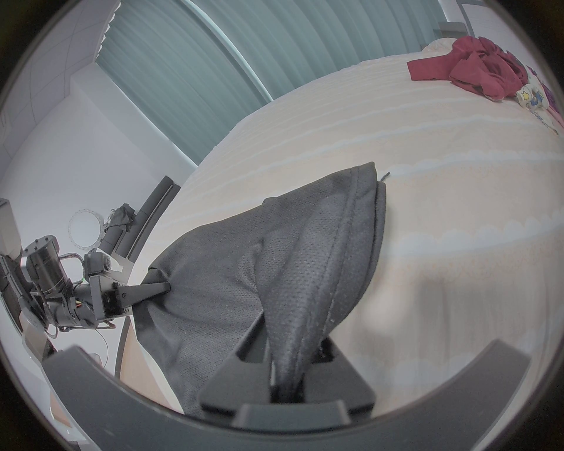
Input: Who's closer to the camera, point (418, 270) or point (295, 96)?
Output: point (418, 270)
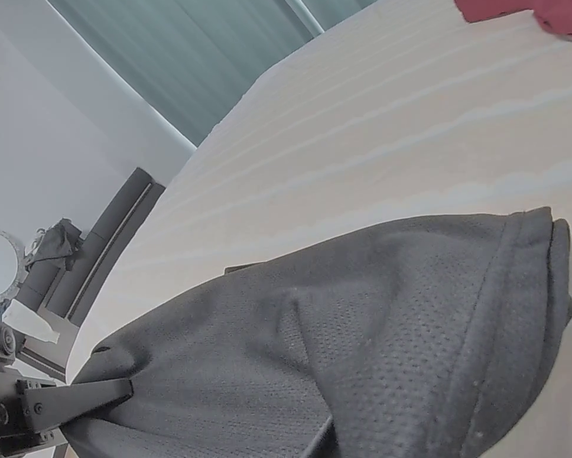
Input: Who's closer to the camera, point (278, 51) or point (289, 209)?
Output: point (289, 209)
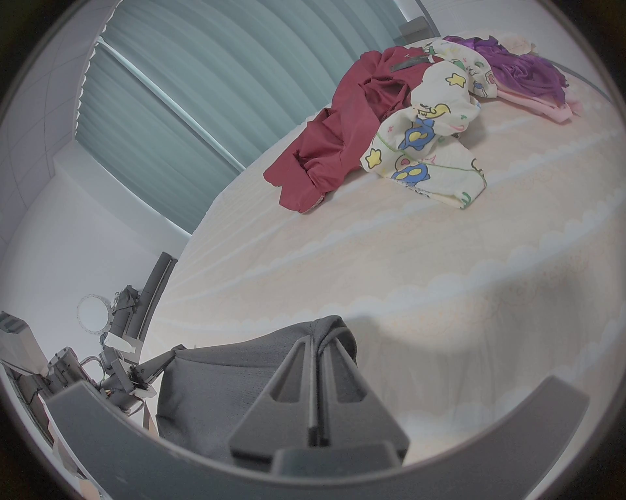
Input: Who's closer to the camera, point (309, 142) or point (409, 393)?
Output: point (409, 393)
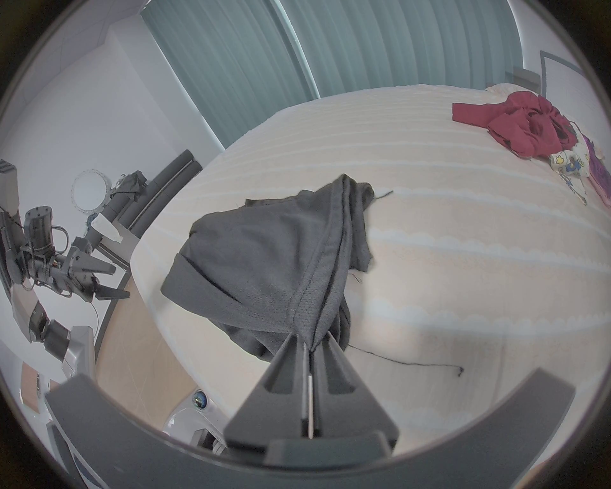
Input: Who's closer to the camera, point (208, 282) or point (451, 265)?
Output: point (451, 265)
